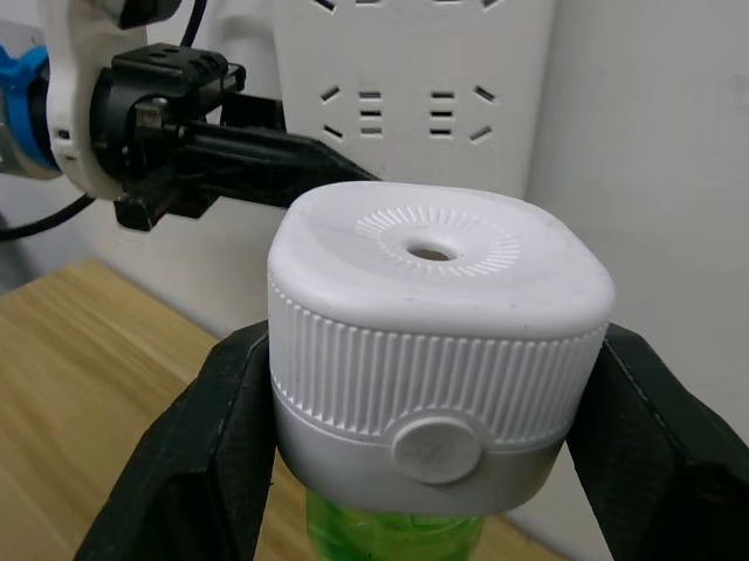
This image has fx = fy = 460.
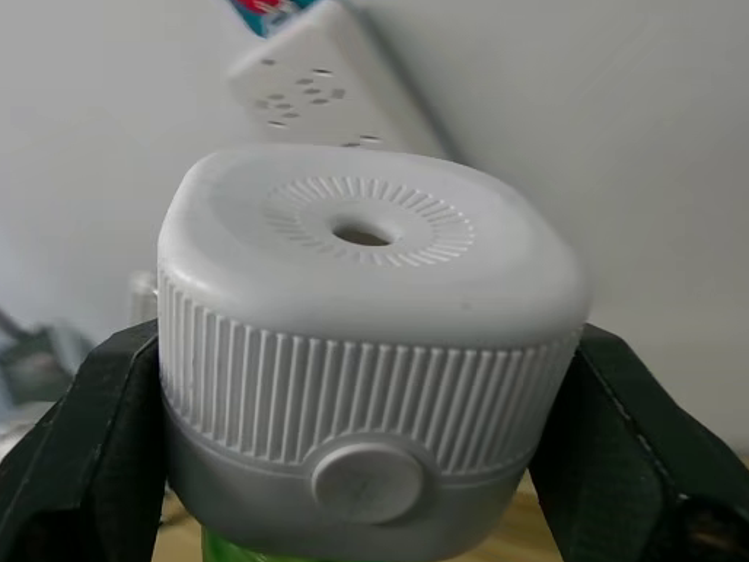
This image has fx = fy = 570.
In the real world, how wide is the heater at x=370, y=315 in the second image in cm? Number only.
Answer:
5.1
